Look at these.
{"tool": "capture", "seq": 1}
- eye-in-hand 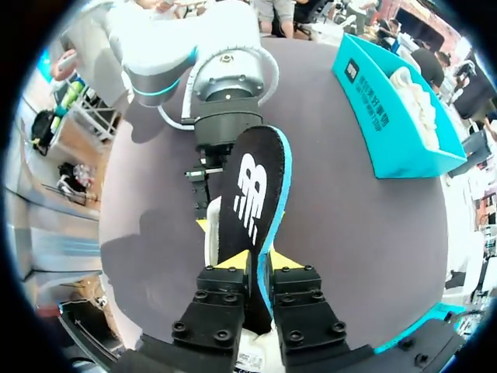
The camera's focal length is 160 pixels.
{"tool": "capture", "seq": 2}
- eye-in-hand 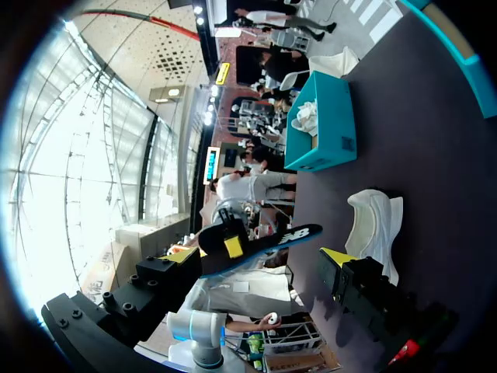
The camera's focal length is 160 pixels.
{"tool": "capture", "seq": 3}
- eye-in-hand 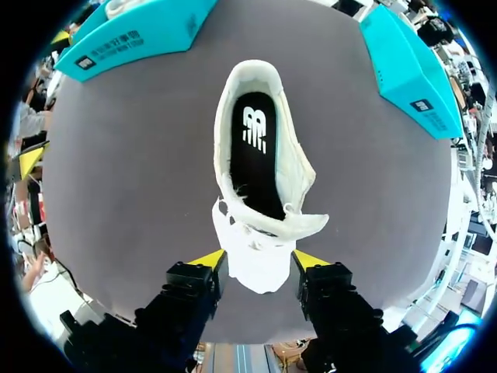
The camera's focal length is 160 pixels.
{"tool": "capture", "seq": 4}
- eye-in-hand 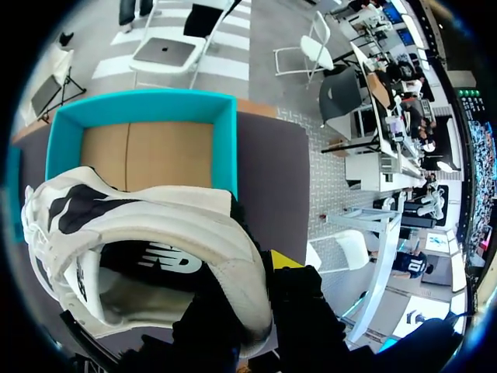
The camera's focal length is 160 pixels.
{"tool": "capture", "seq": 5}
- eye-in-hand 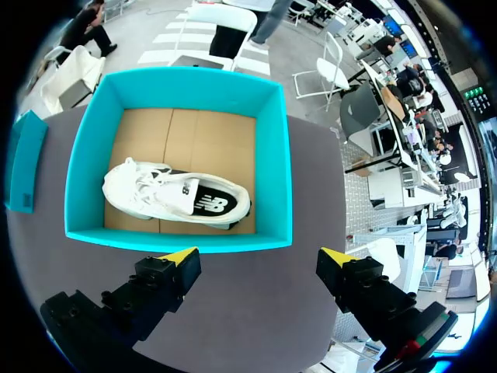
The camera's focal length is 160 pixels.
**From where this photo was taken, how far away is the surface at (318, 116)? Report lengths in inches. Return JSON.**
{"estimate_in": 63.8}

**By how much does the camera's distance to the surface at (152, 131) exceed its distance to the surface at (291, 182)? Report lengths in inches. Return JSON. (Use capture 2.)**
{"estimate_in": 102.8}

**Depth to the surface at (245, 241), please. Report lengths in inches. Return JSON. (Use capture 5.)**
{"estimate_in": 9.7}

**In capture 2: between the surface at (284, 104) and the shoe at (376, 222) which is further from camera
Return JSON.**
{"estimate": "surface at (284, 104)"}

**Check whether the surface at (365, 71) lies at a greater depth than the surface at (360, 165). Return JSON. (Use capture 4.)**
{"estimate": false}

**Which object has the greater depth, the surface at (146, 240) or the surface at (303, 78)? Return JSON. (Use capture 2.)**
{"estimate": "surface at (146, 240)"}

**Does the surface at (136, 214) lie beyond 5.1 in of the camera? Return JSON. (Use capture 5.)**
{"estimate": true}

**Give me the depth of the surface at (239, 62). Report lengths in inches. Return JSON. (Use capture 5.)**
{"estimate_in": 53.3}

